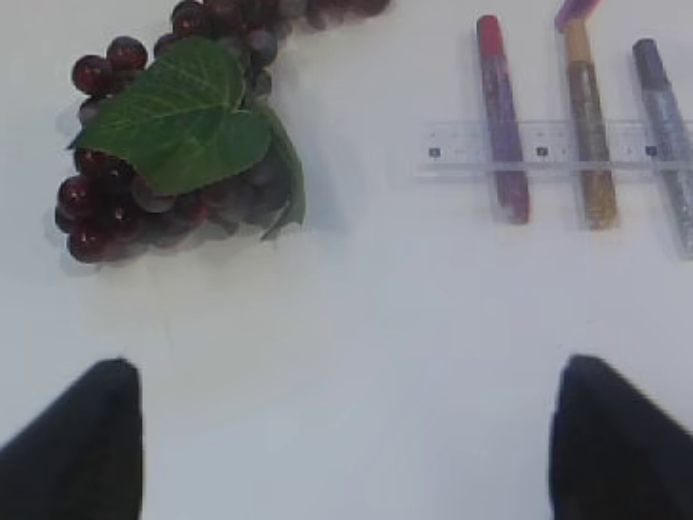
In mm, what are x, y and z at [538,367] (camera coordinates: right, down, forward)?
(78, 43, 386)

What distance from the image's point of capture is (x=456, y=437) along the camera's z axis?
0.37m

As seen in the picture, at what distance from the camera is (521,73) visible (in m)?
0.48

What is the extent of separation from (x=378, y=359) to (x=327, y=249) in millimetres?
58

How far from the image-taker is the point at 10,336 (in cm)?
39.7

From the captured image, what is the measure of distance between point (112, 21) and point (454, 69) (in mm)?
190

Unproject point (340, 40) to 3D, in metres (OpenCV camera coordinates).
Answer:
(-0.003, -0.118, 0.494)

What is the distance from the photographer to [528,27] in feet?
1.63

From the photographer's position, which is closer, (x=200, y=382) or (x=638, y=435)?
(x=638, y=435)

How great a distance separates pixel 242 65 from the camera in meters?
0.43

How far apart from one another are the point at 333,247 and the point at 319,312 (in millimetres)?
33

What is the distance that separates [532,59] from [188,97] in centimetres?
20.2

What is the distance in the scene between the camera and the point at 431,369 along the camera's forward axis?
38.6 centimetres

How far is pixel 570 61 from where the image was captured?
0.47 metres

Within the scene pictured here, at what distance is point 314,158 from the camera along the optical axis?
0.45m

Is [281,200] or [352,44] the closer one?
[281,200]

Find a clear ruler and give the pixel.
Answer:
[542,148]

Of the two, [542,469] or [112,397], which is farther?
[542,469]
